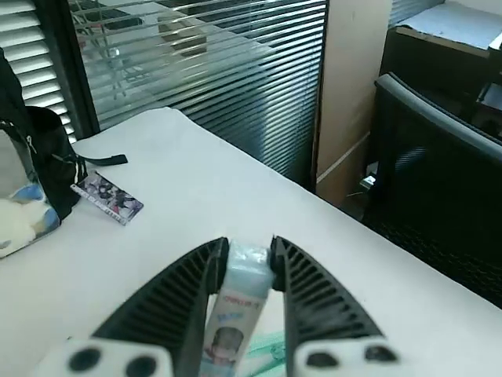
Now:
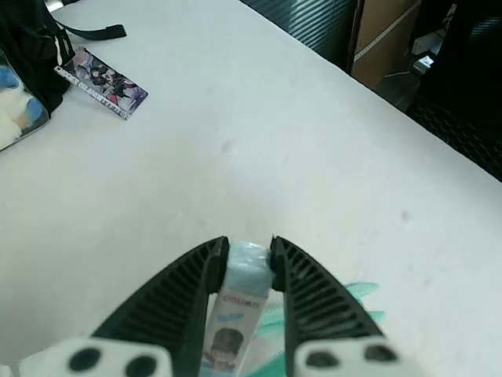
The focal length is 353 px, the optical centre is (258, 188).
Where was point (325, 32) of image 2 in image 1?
[291, 160]
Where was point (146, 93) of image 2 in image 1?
[142, 205]
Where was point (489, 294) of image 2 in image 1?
[437, 363]
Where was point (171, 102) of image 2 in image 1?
[163, 211]
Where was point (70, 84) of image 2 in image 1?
[81, 198]
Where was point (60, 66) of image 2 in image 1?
[75, 184]
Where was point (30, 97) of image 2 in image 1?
[49, 208]
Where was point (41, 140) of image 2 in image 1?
[50, 244]
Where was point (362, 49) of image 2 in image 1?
[322, 173]
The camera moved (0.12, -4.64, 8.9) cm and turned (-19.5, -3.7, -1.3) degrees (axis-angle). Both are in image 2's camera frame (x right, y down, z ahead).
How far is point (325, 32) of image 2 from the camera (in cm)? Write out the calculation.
Same point in image 1: (291, 160)
Lens distortion: small
With the camera's turn undone = (291, 160) rotated by (19.5, 3.7, 1.3) degrees = (321, 31)
Parallax in x = 321 - 325 = -4 px, too small to triangulate
Estimated depth: about 113.1 cm
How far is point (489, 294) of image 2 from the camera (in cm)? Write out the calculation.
Same point in image 1: (437, 363)
Lens distortion: small
With the camera's turn undone = (437, 363) rotated by (19.5, 3.7, 1.3) degrees = (444, 238)
Parallax in y = 238 - 294 = -56 px
Pixels from centre = 238 - 188 = 50 px
Depth = (focal length * move down - pixels from centre * move ahead) / parallax = (353 * (-4.64) - 50 * 8.9) / (-56) = (-1637.92 - 445) / (-56) = -2082.92 / (-56) = 37.2 cm
